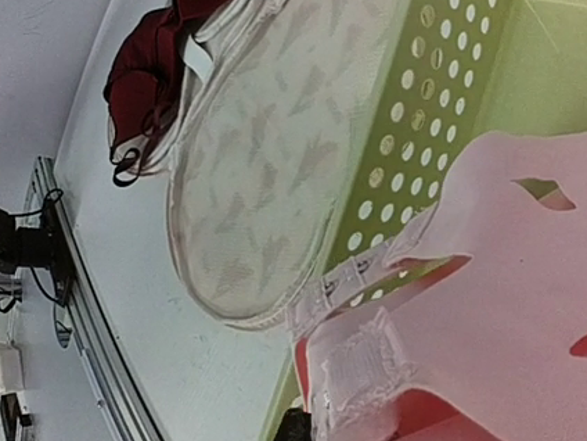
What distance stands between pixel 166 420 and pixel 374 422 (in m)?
0.44

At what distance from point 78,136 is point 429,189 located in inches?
25.17

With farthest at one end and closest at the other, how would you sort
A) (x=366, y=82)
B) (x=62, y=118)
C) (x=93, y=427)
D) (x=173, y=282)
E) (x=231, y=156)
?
1. (x=62, y=118)
2. (x=93, y=427)
3. (x=173, y=282)
4. (x=231, y=156)
5. (x=366, y=82)

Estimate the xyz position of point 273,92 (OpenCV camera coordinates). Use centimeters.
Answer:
(-1.6, -9.9, 36.0)

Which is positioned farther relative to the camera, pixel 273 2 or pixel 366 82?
pixel 273 2

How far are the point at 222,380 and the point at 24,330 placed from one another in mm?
710

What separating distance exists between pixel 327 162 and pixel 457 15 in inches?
5.58

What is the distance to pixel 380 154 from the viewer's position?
0.653 ft

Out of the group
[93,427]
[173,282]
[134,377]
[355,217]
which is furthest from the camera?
[93,427]

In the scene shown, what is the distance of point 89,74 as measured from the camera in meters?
0.70

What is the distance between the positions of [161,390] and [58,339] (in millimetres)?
316

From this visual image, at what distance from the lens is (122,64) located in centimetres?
48.2

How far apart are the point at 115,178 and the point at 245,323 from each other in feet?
0.70

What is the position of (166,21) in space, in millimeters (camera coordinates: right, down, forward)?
(-125, -190, 423)

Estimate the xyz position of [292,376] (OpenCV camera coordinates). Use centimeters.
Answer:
(-0.1, 7.4, 21.7)

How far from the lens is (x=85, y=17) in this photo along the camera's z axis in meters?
0.68

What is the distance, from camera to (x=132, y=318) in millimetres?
518

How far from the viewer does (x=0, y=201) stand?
0.79m

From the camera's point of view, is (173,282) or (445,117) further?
(173,282)

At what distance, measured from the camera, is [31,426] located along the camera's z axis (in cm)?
86.0

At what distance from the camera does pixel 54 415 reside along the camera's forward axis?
730 millimetres

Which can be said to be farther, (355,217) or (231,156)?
(231,156)

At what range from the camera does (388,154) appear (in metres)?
0.20
